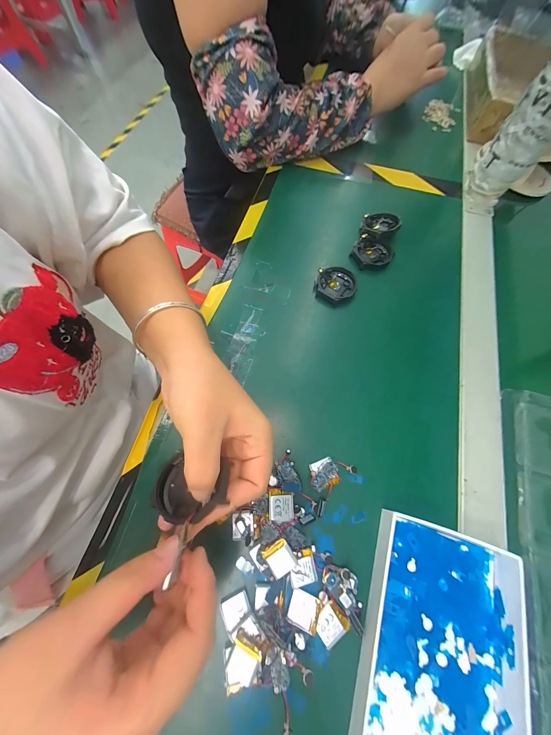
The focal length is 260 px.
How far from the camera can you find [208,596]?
140 mm

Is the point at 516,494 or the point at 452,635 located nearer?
the point at 452,635

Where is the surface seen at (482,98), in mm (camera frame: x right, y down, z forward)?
(342, -445, 427)

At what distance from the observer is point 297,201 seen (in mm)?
456

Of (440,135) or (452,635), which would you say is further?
(440,135)

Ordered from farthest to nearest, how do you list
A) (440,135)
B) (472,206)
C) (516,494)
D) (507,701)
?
(440,135), (472,206), (516,494), (507,701)

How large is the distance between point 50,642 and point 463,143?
0.734 metres

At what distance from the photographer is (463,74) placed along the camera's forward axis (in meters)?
0.546

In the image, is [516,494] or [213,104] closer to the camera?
[516,494]

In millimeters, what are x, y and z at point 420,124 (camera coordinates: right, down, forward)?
(264, -444, 471)

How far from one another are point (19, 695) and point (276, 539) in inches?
5.75

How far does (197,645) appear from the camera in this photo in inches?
4.90

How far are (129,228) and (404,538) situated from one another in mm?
372

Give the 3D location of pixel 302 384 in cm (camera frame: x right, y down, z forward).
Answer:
(6.7, 4.3, 64.1)

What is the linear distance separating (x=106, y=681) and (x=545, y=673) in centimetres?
28.8

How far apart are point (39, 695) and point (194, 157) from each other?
744 mm

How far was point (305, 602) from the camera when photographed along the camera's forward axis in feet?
0.654

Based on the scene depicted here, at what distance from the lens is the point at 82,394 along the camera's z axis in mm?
224

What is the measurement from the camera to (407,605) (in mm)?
201

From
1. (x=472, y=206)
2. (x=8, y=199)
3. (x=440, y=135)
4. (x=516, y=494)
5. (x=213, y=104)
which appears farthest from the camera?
(x=440, y=135)

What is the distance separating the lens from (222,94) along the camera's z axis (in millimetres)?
334

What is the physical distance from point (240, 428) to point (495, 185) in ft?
1.553

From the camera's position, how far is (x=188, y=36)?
327 millimetres
